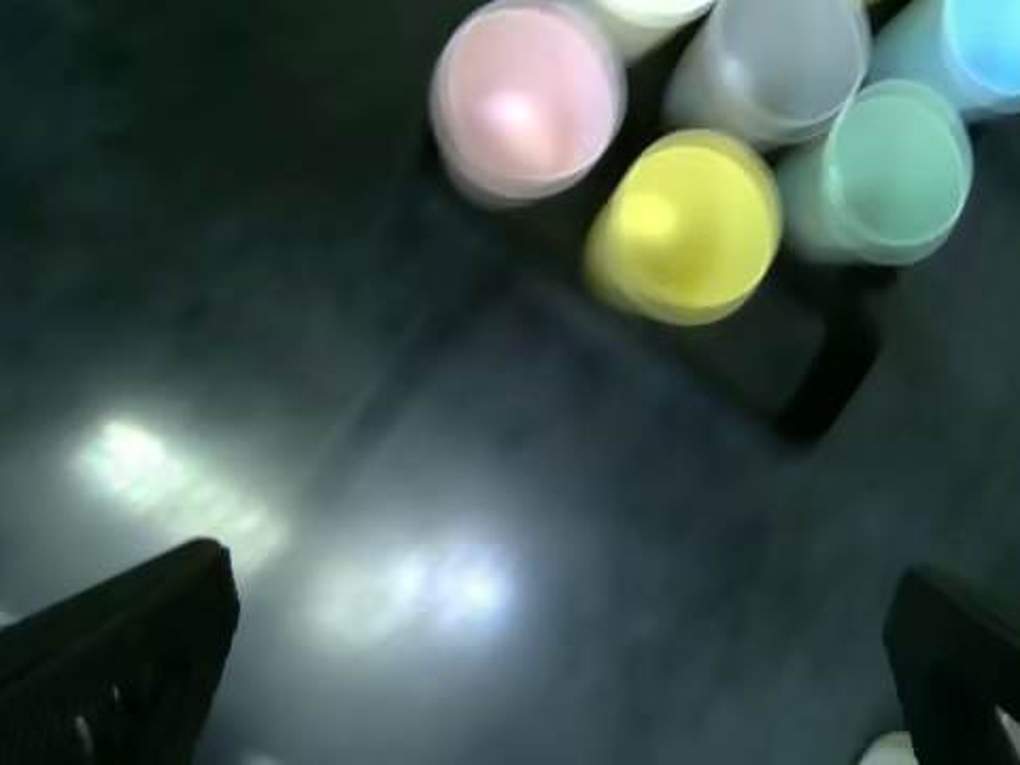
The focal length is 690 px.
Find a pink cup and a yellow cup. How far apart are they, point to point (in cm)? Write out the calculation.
Pink cup: pixel (528, 86), depth ≈ 29.5 cm
Yellow cup: pixel (683, 236), depth ≈ 31.5 cm
Gap across the image ≈ 9.3 cm
Depth gap = 31.5 − 29.5 = 2.0 cm
Total distance = √(gap across the image² + depth gap²) = √(9.3² + 2.0²) = 9.5 cm
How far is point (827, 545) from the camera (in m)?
0.42
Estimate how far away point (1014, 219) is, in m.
0.44
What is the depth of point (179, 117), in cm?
34.2
